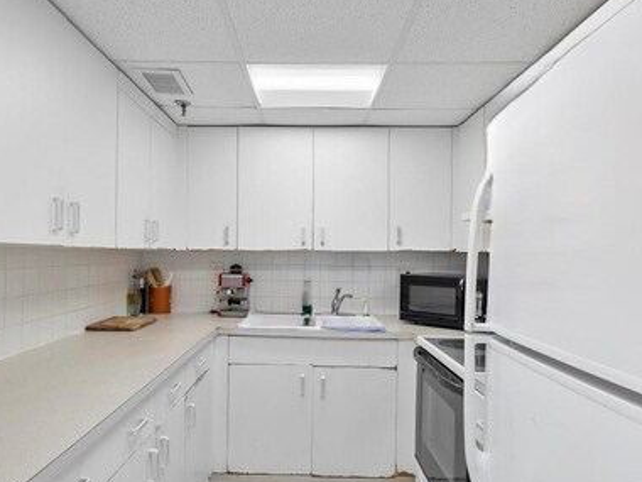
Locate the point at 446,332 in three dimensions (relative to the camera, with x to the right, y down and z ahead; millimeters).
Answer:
(727, 537, 2616)

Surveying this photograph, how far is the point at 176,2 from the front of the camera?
1579 mm

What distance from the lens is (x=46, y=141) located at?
1469mm

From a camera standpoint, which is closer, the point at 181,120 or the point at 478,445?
the point at 478,445

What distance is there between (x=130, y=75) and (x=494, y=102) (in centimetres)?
189

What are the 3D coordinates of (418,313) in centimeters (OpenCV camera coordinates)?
(61, 47, 286)

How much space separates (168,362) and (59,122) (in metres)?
0.96

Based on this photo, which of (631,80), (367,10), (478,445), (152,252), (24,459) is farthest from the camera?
(152,252)

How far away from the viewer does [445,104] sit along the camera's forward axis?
2.60 m

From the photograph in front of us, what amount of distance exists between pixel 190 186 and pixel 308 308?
115 cm

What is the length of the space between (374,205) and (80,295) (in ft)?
6.00

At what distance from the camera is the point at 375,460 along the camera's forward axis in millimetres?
2528

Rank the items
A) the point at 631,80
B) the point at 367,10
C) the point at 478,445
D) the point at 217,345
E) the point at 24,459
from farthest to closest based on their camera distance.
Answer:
the point at 217,345, the point at 367,10, the point at 478,445, the point at 24,459, the point at 631,80

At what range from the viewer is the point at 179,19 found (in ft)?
5.54

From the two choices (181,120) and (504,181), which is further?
(181,120)

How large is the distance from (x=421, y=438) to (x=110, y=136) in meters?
2.05

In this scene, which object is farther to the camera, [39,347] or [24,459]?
[39,347]

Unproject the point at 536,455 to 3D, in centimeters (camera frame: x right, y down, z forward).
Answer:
(39, 39, 82)

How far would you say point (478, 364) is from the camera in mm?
1562

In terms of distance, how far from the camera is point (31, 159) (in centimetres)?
138

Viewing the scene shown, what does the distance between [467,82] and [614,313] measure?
1.91m

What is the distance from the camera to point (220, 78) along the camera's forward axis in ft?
7.34

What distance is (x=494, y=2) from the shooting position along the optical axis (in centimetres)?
160
